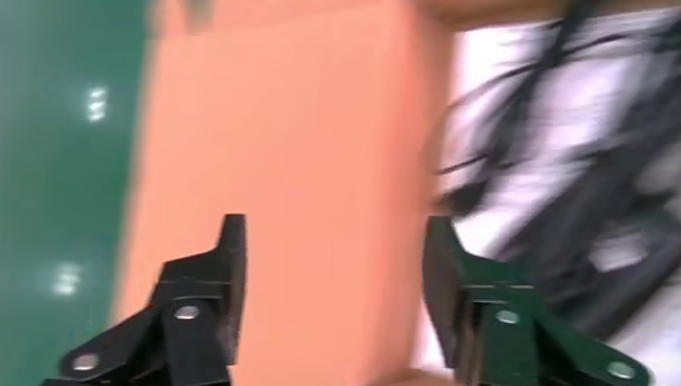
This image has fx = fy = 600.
Based on this photo, what's the distance between the spot at pixel (331, 164) and the lid at (268, 161) in millimetres? Answer: 47 mm
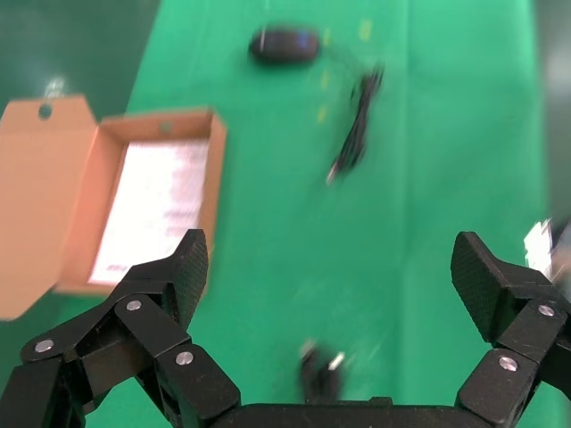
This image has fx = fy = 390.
Based on this photo, what's the distance between the spot at pixel (481, 198) and the mouse at (285, 45) in millimetres? Answer: 332 mm
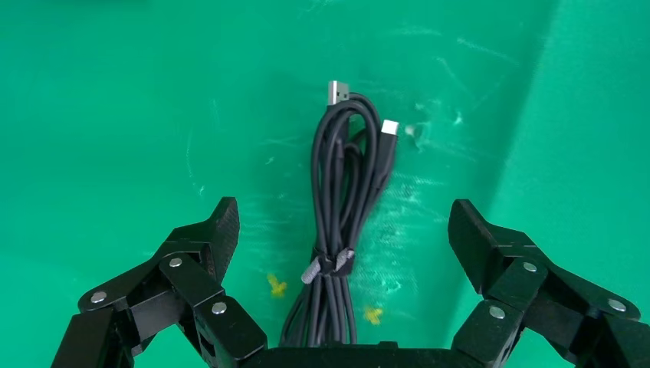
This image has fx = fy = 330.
Based on this photo, what's the distance between the spot at pixel (26, 169) and the spot at pixel (120, 32) in millimetres? Answer: 112 mm
